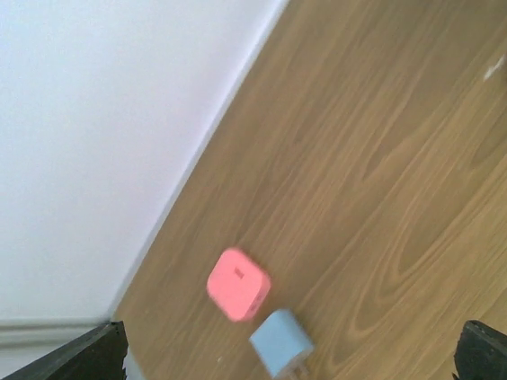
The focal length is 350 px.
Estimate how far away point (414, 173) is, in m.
0.29
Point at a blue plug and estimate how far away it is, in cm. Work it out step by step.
Location: (280, 344)
Edge pixels: (262, 363), (305, 334)
Size in the image = sqrt((305 - 262)^2 + (363 - 334)^2) = 52 px
Actual size: about 4.5 cm
Depth = focal length * actual size / size in the image = 350 * 4.5 / 52 = 30.3 cm
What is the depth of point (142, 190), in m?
0.46
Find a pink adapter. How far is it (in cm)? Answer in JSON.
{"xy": [238, 284], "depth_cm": 35.2}
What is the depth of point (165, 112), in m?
0.42
